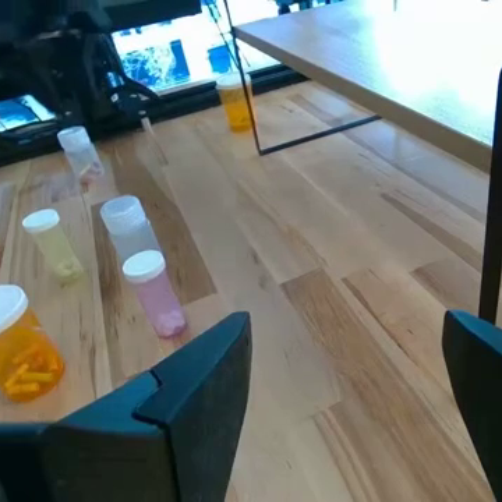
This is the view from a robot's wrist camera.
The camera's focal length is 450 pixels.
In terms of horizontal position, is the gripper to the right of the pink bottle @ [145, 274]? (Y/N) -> Y
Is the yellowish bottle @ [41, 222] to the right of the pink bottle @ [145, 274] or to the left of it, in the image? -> Left
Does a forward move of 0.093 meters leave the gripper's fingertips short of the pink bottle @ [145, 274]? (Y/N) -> Y
